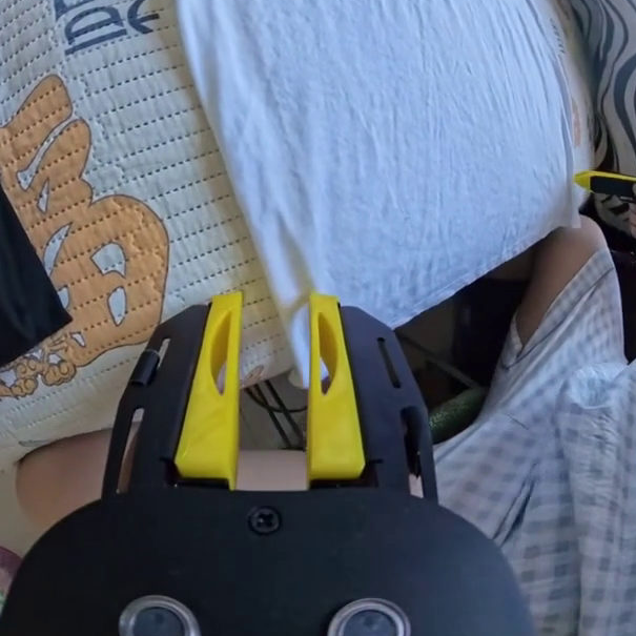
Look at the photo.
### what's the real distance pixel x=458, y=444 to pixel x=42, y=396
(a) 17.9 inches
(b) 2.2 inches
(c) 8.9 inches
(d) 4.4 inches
a

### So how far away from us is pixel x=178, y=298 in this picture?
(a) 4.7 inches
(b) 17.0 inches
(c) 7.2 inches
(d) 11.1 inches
c

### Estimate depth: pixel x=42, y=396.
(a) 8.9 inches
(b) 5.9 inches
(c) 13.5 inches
b

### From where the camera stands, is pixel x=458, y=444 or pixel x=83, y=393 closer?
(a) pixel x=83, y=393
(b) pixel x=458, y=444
a

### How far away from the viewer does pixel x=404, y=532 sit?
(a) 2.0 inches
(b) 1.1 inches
a

